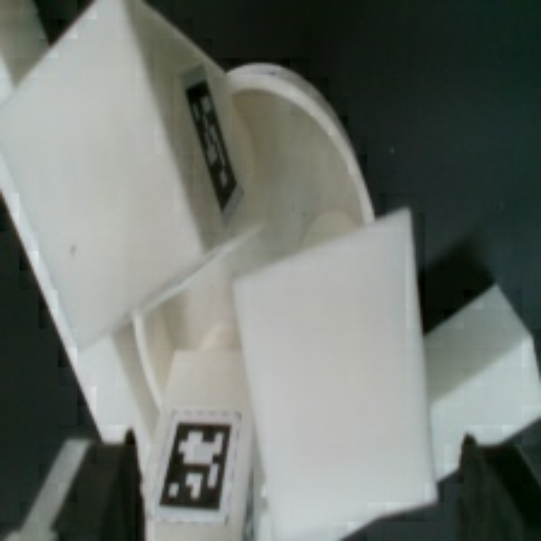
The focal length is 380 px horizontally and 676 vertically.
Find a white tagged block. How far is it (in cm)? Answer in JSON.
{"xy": [332, 336], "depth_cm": 7.8}
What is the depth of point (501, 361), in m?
0.146
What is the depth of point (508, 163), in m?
0.161
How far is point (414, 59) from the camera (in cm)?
15.6
